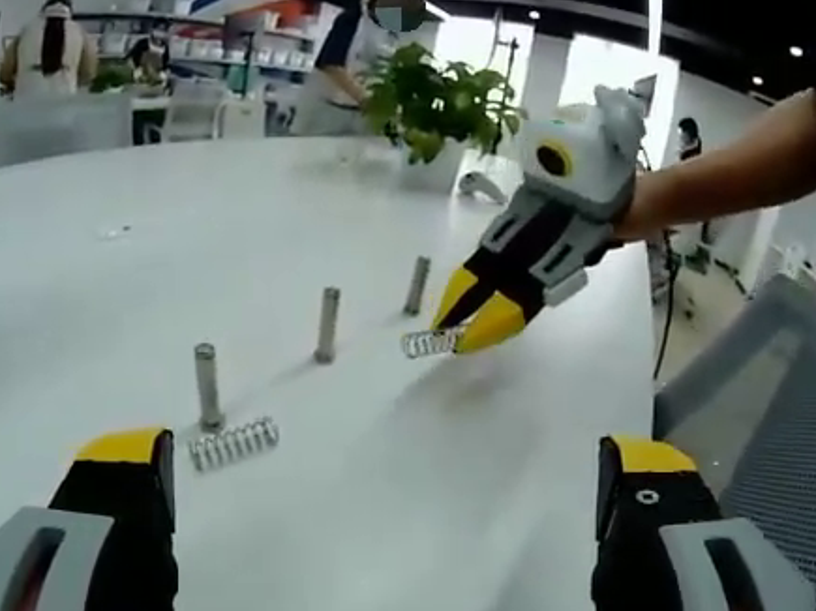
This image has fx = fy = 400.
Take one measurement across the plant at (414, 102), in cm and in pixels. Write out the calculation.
Physical size ≈ 32.4 cm
Edges: (368, 86), (501, 134)
Size in pixels = √((501 - 368)² + (134 - 86)²) = 141 px
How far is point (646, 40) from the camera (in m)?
3.78
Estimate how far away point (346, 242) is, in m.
0.51
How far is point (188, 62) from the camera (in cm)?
381.9
